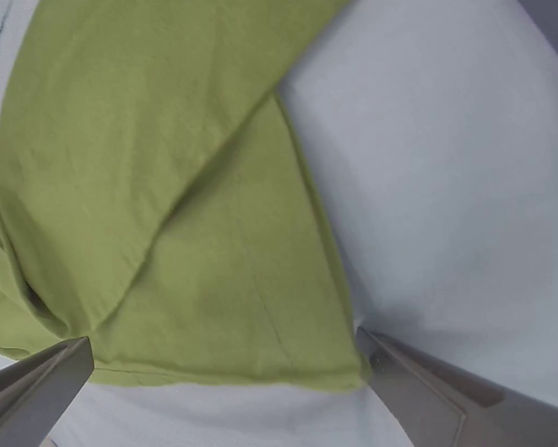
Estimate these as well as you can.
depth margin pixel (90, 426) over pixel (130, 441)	41 mm.
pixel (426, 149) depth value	71 mm.
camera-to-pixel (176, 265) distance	102 mm.
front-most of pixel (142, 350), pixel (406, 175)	Pixel (406, 175).
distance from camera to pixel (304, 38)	76 mm.
